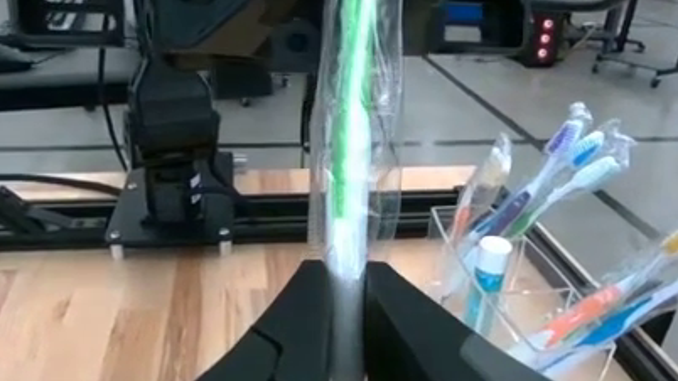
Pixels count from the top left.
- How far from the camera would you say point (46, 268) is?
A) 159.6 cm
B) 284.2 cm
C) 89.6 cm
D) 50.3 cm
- D)
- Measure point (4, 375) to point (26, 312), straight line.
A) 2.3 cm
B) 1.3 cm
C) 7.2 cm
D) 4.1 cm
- C)
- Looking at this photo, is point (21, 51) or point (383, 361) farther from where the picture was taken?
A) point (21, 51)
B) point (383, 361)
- A)
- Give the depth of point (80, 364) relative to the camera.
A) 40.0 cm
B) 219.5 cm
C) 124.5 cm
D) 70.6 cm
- A)
